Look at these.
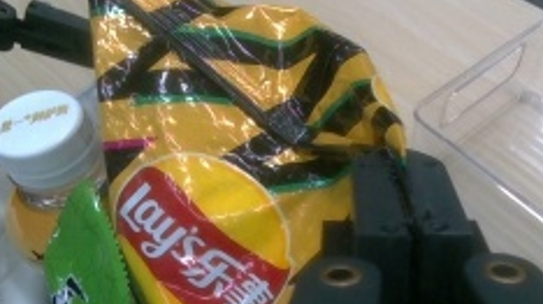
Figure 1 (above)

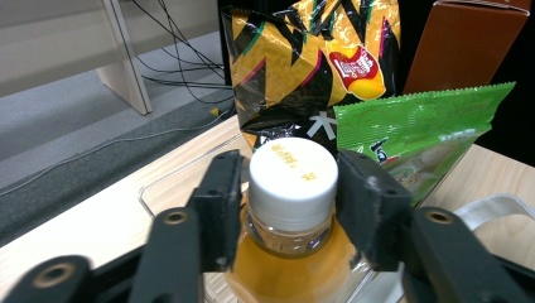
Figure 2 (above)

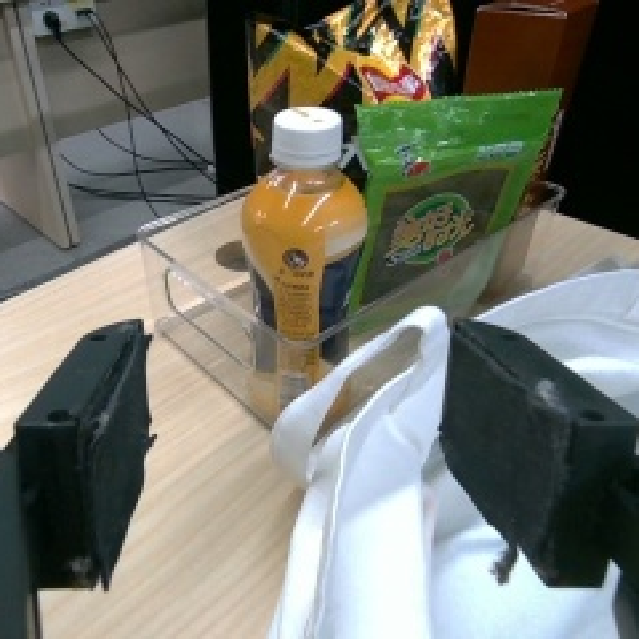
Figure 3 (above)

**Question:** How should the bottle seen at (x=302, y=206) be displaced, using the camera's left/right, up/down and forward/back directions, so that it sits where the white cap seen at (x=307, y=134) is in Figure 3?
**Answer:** right: 0.0 inches, up: 1.1 inches, back: 0.5 inches

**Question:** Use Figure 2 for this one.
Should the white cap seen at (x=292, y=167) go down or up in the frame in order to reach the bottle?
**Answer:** down

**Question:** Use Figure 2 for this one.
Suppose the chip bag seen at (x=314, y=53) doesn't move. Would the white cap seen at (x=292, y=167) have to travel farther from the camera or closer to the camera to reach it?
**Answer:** farther

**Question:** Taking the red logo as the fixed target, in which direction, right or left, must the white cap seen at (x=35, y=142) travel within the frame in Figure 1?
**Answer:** right

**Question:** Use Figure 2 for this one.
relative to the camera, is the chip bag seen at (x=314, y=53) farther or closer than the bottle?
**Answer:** farther

